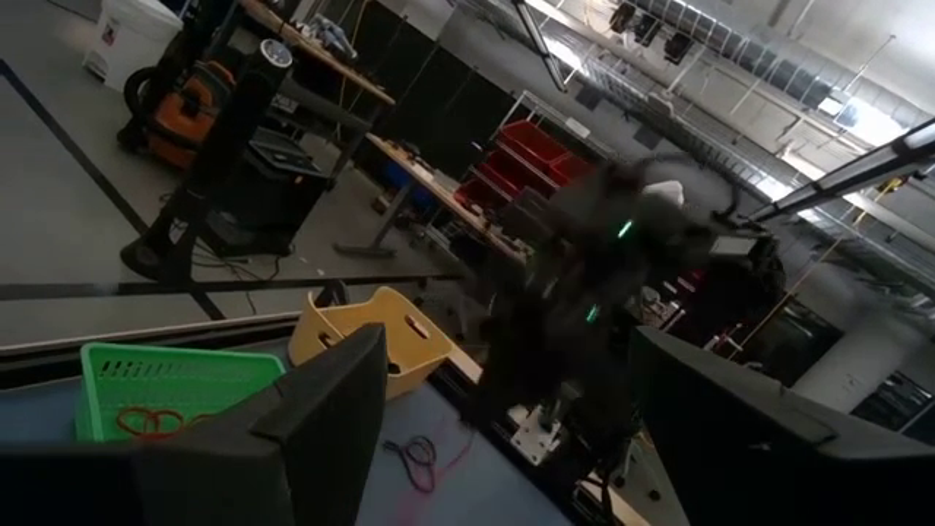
to get to the green basket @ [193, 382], which way does the gripper go and how far on each axis
A rough figure will do.
24cm to the left, 17cm down, 24cm forward
